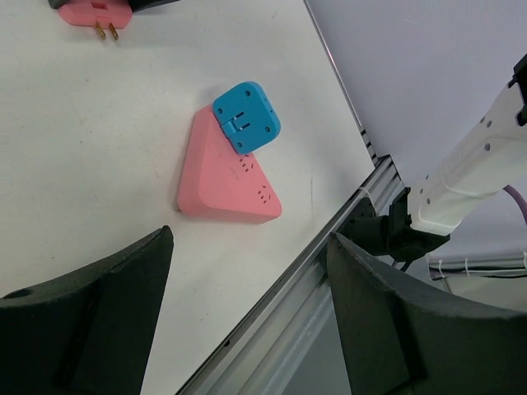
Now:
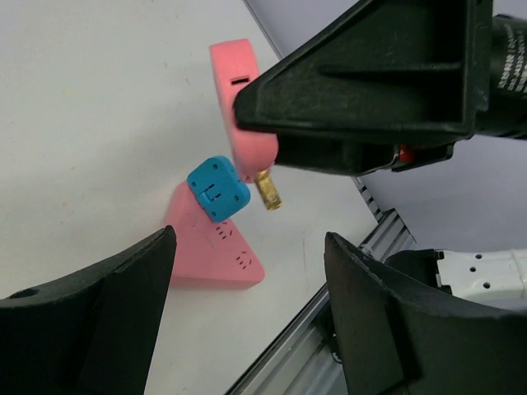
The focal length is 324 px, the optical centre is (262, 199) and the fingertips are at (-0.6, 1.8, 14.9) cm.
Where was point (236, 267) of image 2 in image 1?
[258, 200]
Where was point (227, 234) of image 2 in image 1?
[249, 167]
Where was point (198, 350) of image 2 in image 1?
[218, 279]
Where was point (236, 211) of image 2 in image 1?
[265, 143]
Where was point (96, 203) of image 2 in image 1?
[115, 123]
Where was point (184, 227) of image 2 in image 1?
[209, 156]
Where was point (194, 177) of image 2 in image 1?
[221, 103]
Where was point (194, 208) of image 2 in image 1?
[219, 137]
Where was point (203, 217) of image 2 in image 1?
[228, 147]
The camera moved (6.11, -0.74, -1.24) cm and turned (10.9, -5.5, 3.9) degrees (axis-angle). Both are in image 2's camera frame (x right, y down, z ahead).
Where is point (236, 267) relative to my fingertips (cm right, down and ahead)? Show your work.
Match in image 1: (258, 200)
Lens distortion: small
Without the rotation = (258, 200) rotated by (-10.9, 5.5, -3.9) degrees = (292, 262)
Disparity in x = 292 - 236 = 56 px
Pixels from centre = 292 - 262 = 30 px
Depth = (focal length * move right - pixels from centre * move ahead) / disparity = (324 * 6.11 - 30 * (-1.24)) / 56 = (1979.64 - (-37.2)) / 56 = 2016.84 / 56 = 36.0 cm
Right of the camera = (x - centre x) * depth / focal length = (236 - 262) * 36.0 / 324 = -2.9 cm
Down from the camera = (y - centre y) * depth / focal length = (267 - 199) * 36.0 / 324 = 7.6 cm
Offset = (right, down, depth) - fingertips = (-2.9, 7.6, 36.0) - (-0.6, 1.8, 14.9) = (-2.3, 5.8, 21.1) cm
Would the fingertips close on that exact spot? no
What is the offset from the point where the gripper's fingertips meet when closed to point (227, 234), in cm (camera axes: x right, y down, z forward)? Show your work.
Match in image 1: (249, 167)
Lens distortion: small
Without the rotation = (249, 167) rotated by (-10.9, 5.5, -3.9) degrees = (280, 229)
Disparity in x = 280 - 227 = 53 px
Pixels from centre = 280 - 262 = 18 px
Depth = (focal length * move right - pixels from centre * move ahead) / disparity = (324 * 6.11 - 18 * (-1.24)) / 53 = (1979.64 - (-22.32)) / 53 = 2001.96 / 53 = 37.8 cm
Right of the camera = (x - centre x) * depth / focal length = (227 - 262) * 37.8 / 324 = -4.1 cm
Down from the camera = (y - centre y) * depth / focal length = (234 - 199) * 37.8 / 324 = 4.1 cm
Offset = (right, down, depth) - fingertips = (-4.1, 4.1, 37.8) - (-0.6, 1.8, 14.9) = (-3.5, 2.3, 22.9) cm
Would the fingertips close on that exact spot? no
